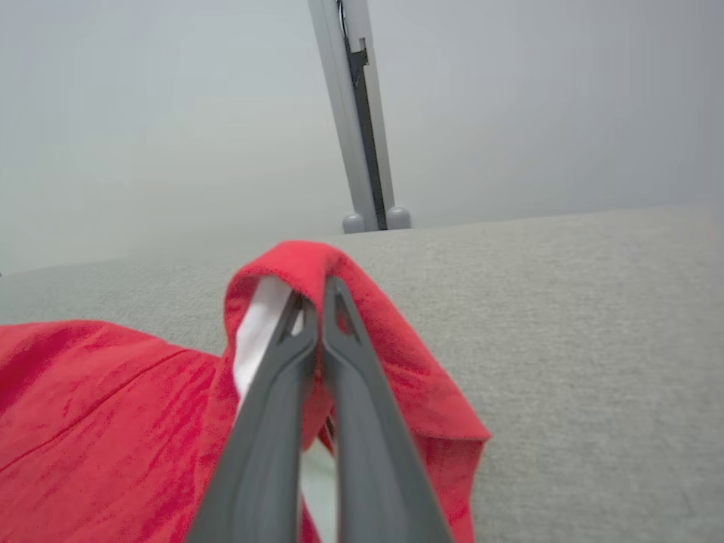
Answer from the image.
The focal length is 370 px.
Q1. Depth-wise, which is further back, the red garment at 68,414 or the grey tabletop at 596,338?
A1. The grey tabletop, I'd say.

Q2. Measured from the camera, is the spot at pixel 707,337 farther than the spot at pixel 564,23? (yes/no)
A2. no

Q3. Which is closer to where the photo was taken from, the spot at pixel 120,273 or the spot at pixel 167,492?
A3. Pretty sure it's the spot at pixel 167,492.

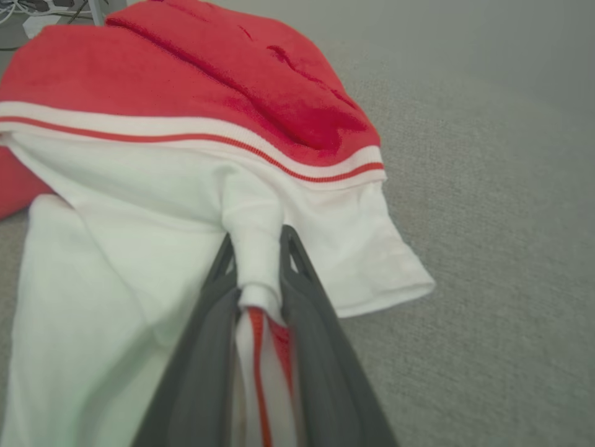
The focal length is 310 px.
Q4. Measured from the camera, is the garment at 183,81 farther than the spot at pixel 472,158? (yes/no)
A4. no

Q5. Which is closer to where the photo was taken from, the spot at pixel 545,54 or the spot at pixel 212,121?
A5. Pretty sure it's the spot at pixel 212,121.

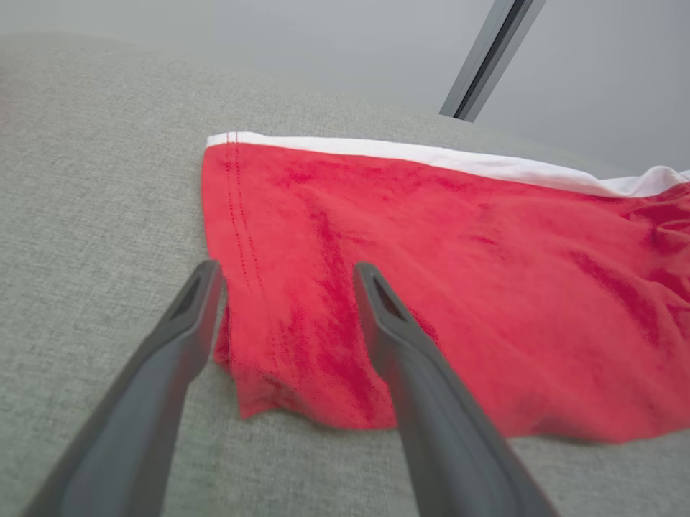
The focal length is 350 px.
Q6. Measured from the camera, is the spot at pixel 491,175 farther than the garment at 487,273? (yes/no)
A6. yes

Q7. Which is closer to where the photo was taken from, the spot at pixel 601,233 or the spot at pixel 382,346?
A7. Pretty sure it's the spot at pixel 382,346.

